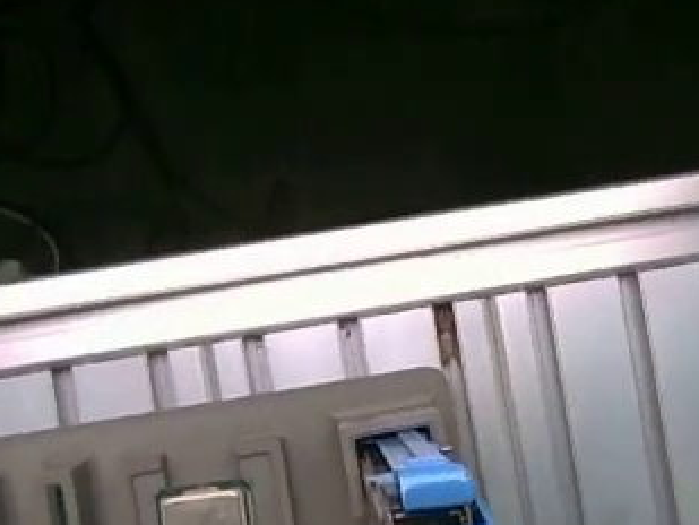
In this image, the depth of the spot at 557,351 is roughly 372 millimeters.
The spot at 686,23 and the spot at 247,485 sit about 1104 millimeters from each other.
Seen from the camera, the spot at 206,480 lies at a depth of 352 millimeters.
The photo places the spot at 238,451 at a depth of 348 millimeters.
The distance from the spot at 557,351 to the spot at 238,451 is 138 millimeters.
